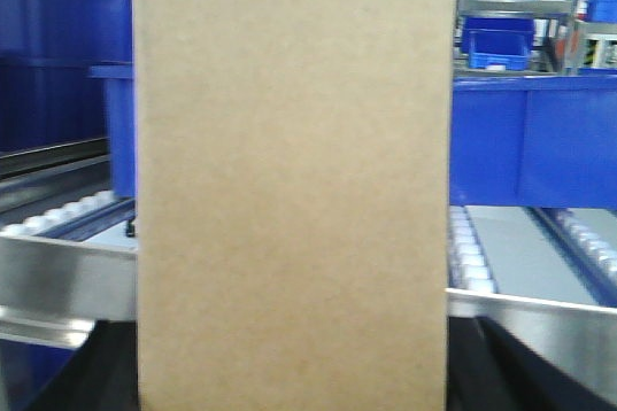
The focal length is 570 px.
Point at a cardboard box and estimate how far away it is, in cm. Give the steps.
Pixel: (292, 208)
Endpoints: (138, 219), (447, 219)
Size in the image = 447 − 138 = 309 px
Real size ≈ 4.7 cm
Distance from the camera = focal length × real size / size in the image = 570 × 4.7 / 309 = 8.7 cm
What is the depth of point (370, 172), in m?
0.085
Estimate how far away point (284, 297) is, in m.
0.087
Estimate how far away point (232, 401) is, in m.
0.089
